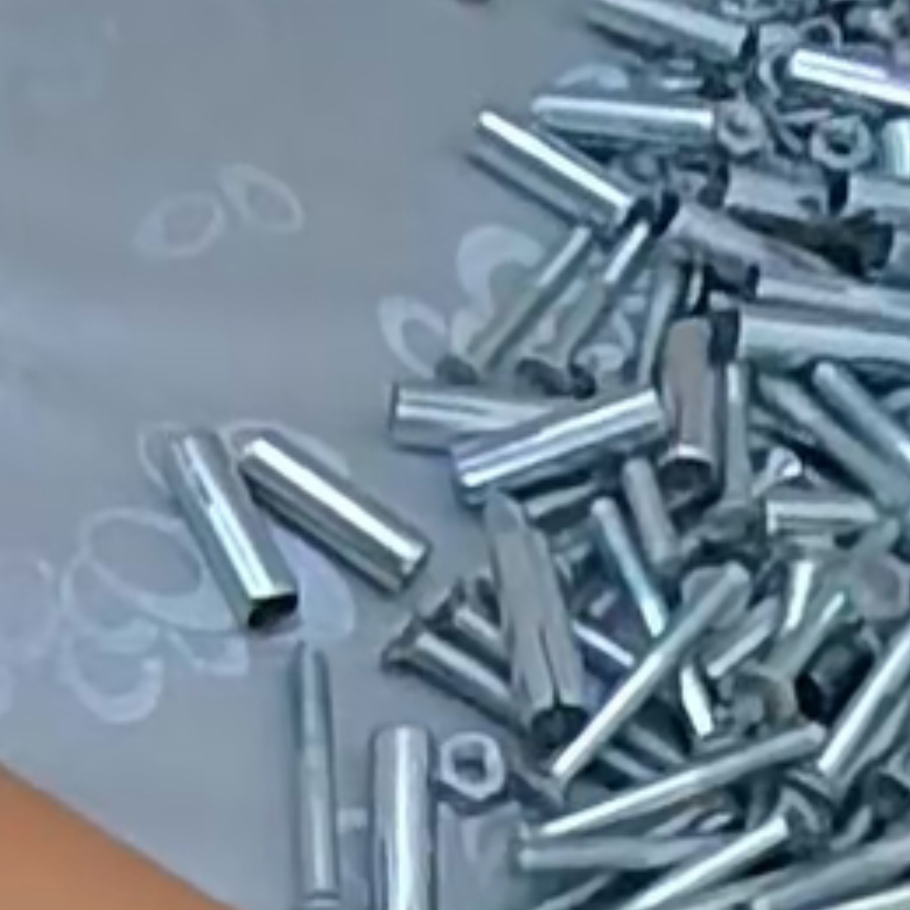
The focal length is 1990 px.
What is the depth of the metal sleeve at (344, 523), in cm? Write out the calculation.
Edges: (235, 445), (418, 577)
Real size ≈ 4.2 cm
Size in the image = √((418 − 235)² + (577 − 445)²) = 226 px
Distance from the camera = focal length × real size / size in the image = 1990 × 4.2 / 226 = 37.0 cm
